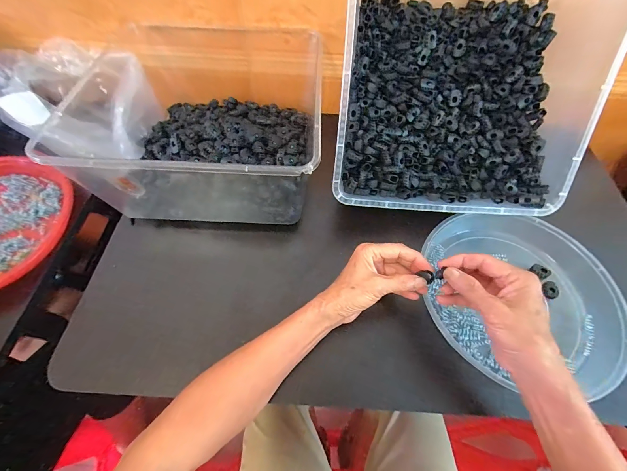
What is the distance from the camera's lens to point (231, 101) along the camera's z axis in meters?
0.50

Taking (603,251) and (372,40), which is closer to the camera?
(372,40)

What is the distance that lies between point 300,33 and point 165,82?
0.26 m

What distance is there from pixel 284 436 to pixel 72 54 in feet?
2.35

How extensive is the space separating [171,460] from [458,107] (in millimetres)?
518

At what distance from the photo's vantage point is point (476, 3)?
38.6 cm

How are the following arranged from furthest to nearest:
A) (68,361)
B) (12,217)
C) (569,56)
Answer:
(12,217) > (569,56) > (68,361)

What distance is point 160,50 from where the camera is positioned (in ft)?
1.54

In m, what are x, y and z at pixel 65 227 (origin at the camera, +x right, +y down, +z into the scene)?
(-0.352, -0.012, 0.394)

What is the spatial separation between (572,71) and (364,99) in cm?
25.3

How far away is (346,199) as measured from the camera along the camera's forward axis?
365 mm

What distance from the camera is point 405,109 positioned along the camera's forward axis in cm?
39.2

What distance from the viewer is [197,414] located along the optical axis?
0.799ft

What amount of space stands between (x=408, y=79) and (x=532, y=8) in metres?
0.18

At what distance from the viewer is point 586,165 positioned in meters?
0.52

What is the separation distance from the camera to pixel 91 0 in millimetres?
396

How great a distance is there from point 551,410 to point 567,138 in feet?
1.02

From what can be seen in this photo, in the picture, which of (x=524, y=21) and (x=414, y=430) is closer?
(x=524, y=21)

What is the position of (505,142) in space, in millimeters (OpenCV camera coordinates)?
(264, -127, 381)

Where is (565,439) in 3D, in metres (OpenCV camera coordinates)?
(0.204, 0.165, 0.225)

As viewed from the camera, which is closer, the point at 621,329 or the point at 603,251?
the point at 621,329

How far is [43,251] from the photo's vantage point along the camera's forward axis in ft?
1.23

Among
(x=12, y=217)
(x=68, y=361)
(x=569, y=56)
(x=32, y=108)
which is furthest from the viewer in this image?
(x=32, y=108)
